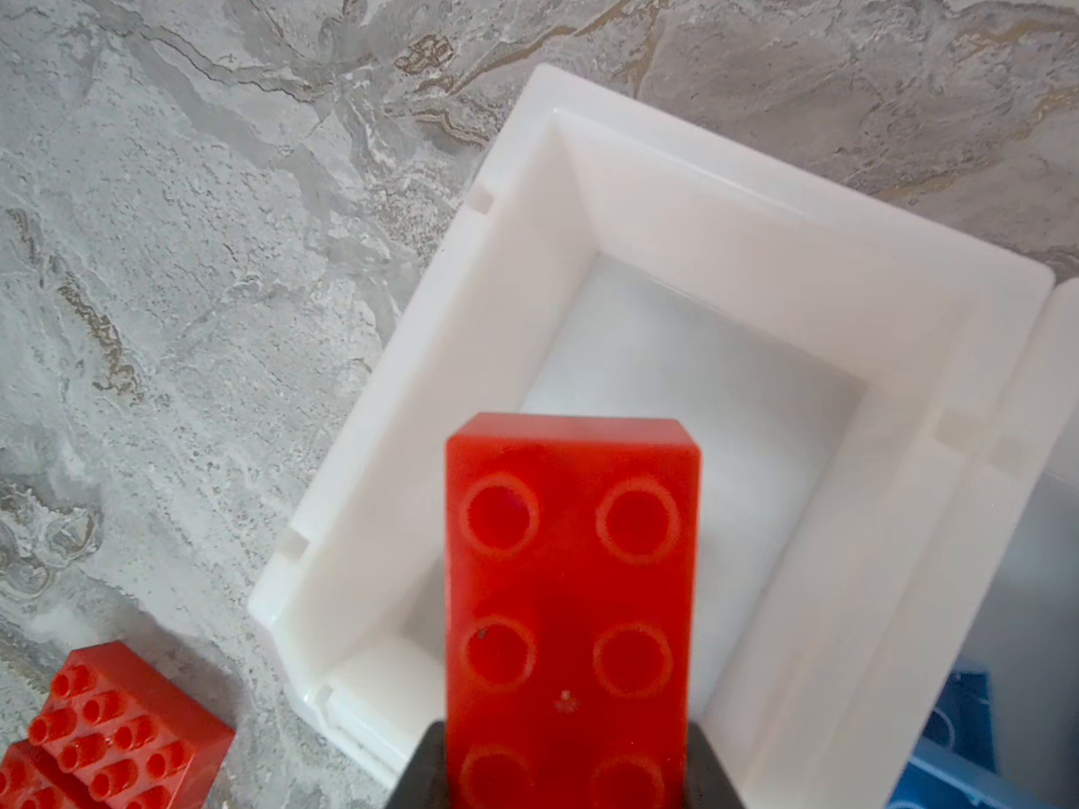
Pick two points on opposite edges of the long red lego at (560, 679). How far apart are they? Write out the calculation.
True size: about 3.0 cm
Opposite edges: (446, 675), (687, 685)
Size in pixels = sqrt((687 - 446)^2 + (685 - 675)^2) = 241 px
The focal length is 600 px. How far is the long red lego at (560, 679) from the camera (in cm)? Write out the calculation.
Depth = focal length * true size / size in pixels = 600 * 3.0 / 241 = 7.5 cm
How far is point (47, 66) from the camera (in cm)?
29.5
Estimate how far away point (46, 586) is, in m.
0.248
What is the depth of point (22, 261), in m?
0.279
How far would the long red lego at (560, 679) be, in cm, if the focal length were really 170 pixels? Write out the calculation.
Depth = focal length * true size / size in pixels = 170 * 3.0 / 241 = 2.1 cm
